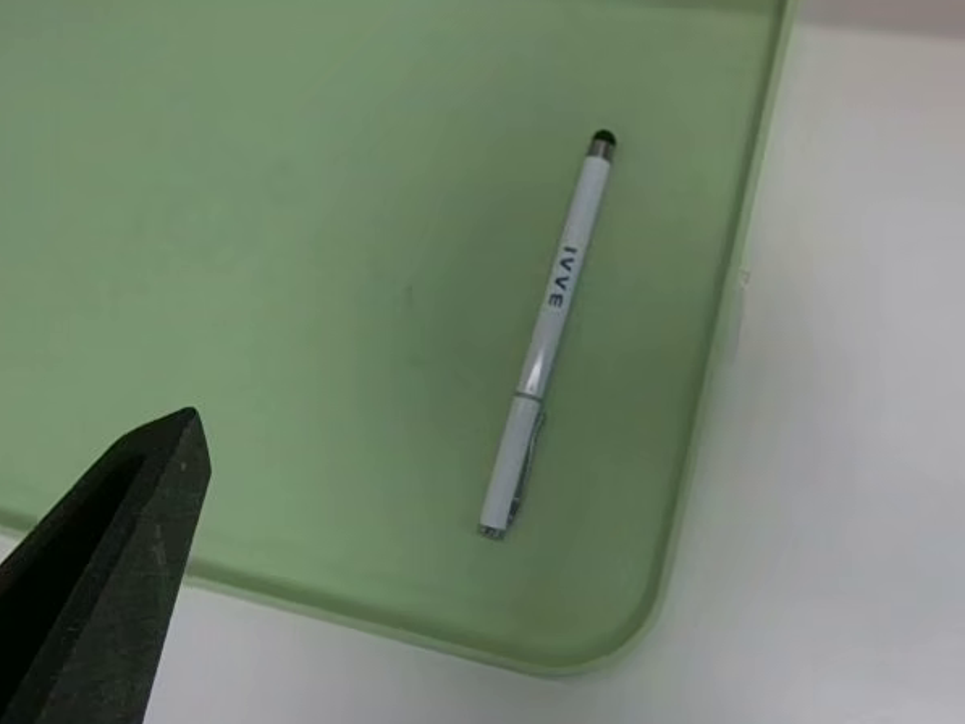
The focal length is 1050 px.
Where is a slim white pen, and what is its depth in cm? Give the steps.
Pixel: (527, 408)
Opposite edges: (493, 536), (603, 131)
Size in pixels = √((603 - 493)² + (536 - 131)²) = 420 px
Real size ≈ 13.9 cm
Depth = focal length × real size / size in pixels = 1050 × 13.9 / 420 = 34.8 cm
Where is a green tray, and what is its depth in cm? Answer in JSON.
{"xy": [198, 128], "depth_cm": 39.1}
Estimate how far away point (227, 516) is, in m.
0.372
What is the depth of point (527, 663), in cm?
33.9
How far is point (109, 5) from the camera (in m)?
0.406
